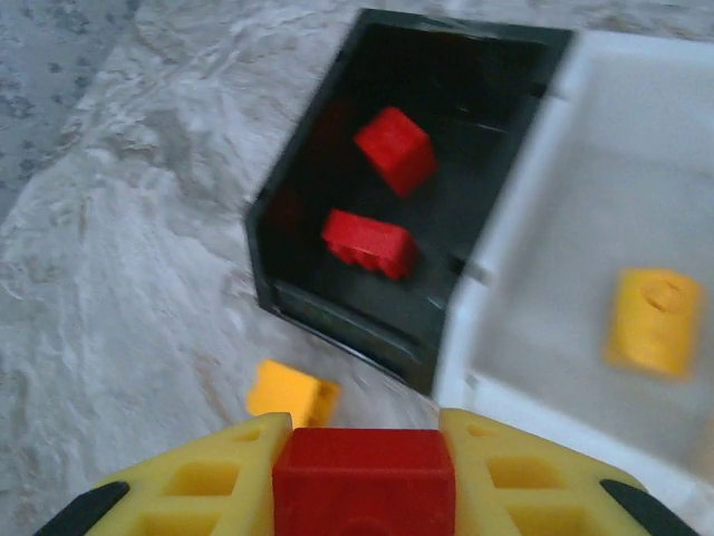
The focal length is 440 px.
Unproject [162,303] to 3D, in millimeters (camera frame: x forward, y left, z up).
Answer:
(337, 152, -27)

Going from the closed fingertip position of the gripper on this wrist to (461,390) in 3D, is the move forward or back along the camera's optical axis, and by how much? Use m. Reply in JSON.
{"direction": "forward", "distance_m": 0.106}

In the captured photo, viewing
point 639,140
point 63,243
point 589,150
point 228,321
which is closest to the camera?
point 639,140

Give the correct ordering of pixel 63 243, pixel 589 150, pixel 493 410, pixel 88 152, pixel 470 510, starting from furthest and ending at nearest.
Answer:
pixel 88 152, pixel 63 243, pixel 589 150, pixel 493 410, pixel 470 510

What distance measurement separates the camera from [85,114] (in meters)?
0.455

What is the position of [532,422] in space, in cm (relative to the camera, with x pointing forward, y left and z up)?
(18.7, -7.5, -6.7)

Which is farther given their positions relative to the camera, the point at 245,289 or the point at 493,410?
the point at 245,289

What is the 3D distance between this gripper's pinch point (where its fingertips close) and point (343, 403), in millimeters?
175

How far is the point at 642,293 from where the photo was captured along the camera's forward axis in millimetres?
197

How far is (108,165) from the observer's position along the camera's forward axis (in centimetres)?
41.3

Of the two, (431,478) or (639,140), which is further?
(639,140)

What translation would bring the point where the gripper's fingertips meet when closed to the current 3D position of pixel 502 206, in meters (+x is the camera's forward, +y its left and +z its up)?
(0.090, -0.060, 0.062)

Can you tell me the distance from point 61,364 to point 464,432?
0.383 metres

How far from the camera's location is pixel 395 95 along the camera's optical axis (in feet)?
0.941

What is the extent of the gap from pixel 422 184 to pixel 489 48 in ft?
0.298

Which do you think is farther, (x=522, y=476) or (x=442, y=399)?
(x=442, y=399)

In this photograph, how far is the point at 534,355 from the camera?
9.09 inches

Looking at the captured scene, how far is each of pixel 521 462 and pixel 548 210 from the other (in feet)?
0.679

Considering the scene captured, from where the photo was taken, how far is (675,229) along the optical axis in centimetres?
22.6

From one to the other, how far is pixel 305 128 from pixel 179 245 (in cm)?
17.2

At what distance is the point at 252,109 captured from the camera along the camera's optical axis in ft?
1.208

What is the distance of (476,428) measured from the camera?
0.081 metres

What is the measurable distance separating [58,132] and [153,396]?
0.331 metres

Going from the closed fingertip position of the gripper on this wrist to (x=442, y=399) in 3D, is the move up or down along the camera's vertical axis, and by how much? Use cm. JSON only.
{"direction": "down", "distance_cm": 2.7}

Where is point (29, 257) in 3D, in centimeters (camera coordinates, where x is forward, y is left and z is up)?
(41.2, 31.5, 1.1)

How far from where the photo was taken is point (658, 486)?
6.53 inches

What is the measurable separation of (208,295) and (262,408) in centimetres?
11.3
